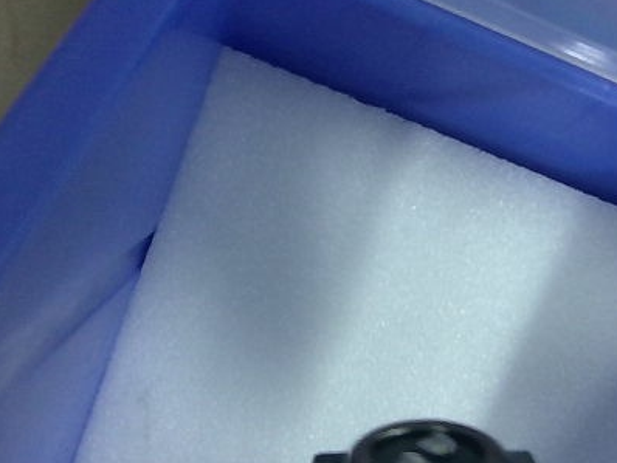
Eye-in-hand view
depth at pixel (155,329) (metres): 0.223
more distant: pixel (244,5) or the blue bin at pixel (104,169): pixel (244,5)
pixel (155,329) → the blue bin at pixel (104,169) length (metres): 0.087
distance camera to pixel (537,203) (metres): 0.216
camera-to-pixel (234,452) distance (metres): 0.229
pixel (372,276) camera depth (metres): 0.220
camera-to-pixel (439,216) distance (metres): 0.217
pixel (160,459) depth (from camera) (metres): 0.229
